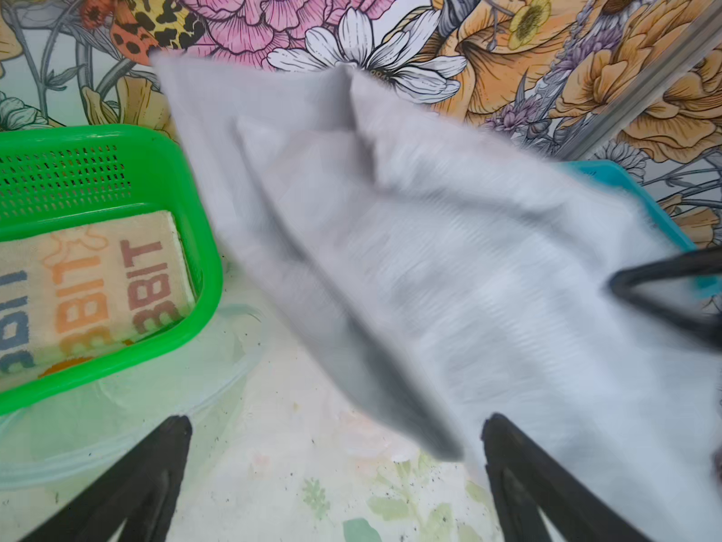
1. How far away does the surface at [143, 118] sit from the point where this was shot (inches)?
14.1 in
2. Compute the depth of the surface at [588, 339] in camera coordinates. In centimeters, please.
18.1 cm
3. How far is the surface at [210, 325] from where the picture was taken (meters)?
0.353 m
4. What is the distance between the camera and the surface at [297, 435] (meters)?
0.332 m
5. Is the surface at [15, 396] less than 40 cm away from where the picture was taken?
Yes
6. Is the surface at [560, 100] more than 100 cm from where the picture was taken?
No
